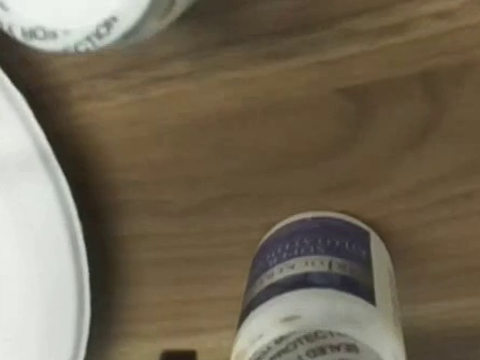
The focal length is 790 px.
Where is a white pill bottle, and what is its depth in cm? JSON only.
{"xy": [318, 354], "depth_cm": 18.4}
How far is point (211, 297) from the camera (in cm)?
27.1
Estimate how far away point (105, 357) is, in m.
0.28
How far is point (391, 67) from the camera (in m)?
0.23
